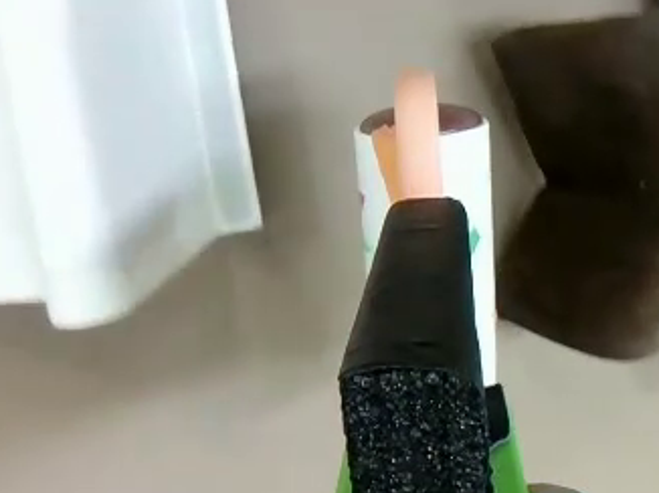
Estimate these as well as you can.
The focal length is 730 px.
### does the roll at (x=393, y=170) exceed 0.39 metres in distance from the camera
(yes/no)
No

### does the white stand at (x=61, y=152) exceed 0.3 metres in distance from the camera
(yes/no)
No

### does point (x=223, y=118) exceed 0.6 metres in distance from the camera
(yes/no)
No

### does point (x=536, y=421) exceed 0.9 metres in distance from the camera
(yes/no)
No

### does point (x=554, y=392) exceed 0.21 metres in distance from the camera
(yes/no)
Yes

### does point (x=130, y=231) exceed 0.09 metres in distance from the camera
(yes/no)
Yes

